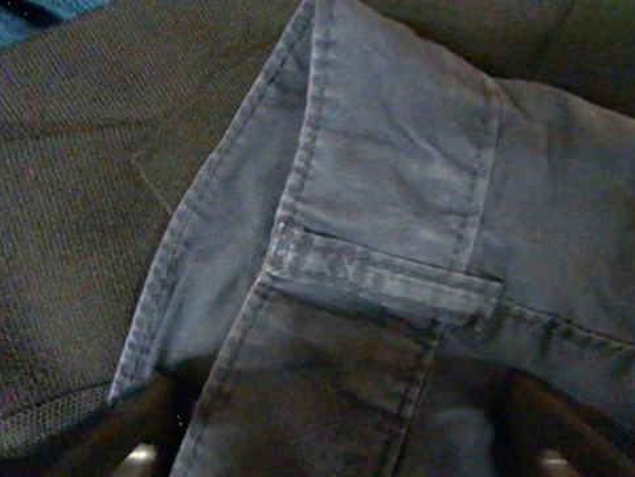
**Which way is the denim seen at <443, 229> from the gripper, left or right?**
right

**Along the approach axis only, how far from the fingertips to the denim seen at <443, 229>?**
about 0.014 m

**Say whether I should move up or down, in my camera's view, to point at the denim seen at <443, 229>.**
up

